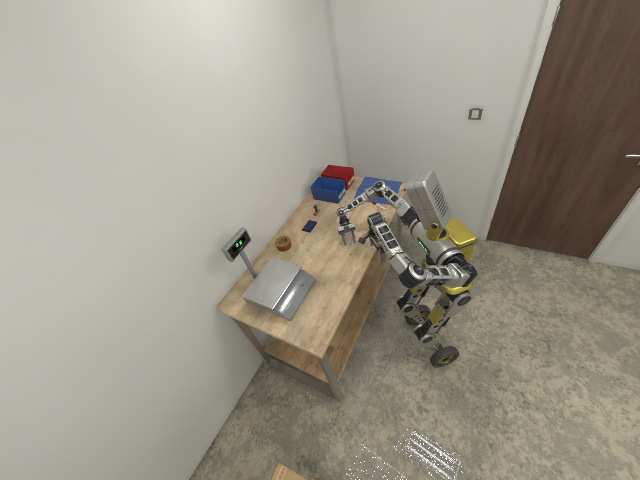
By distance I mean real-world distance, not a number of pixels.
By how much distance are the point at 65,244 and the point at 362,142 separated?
2.344m

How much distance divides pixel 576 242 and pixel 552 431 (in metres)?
1.532

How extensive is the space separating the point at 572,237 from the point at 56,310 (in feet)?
11.121

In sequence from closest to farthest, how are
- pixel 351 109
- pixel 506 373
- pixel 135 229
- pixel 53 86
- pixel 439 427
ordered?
1. pixel 53 86
2. pixel 135 229
3. pixel 439 427
4. pixel 506 373
5. pixel 351 109

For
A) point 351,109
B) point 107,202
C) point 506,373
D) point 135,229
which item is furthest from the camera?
point 351,109

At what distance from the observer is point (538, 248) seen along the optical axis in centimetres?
263.6

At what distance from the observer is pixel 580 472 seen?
5.245 feet

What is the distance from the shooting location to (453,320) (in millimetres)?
2334

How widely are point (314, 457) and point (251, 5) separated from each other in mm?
2689

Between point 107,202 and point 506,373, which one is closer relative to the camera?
point 107,202

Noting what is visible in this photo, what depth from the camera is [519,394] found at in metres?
1.903

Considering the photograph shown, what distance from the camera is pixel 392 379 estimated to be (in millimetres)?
2109

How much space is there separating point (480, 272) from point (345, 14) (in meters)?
2.356

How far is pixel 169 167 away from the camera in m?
1.316

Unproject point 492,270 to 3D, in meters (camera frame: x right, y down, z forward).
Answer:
(1.554, 0.275, 2.590)

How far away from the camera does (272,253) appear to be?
199.8 cm

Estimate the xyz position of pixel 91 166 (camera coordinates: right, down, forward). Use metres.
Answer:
(-0.839, -0.270, 1.056)

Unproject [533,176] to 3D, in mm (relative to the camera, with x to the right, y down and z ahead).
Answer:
(1655, -492, 2229)

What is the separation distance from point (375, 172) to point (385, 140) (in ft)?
1.214

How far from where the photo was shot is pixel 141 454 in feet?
5.026

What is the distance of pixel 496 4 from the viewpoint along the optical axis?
167.4 cm

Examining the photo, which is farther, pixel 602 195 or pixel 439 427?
pixel 602 195

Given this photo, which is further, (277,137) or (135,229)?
(277,137)
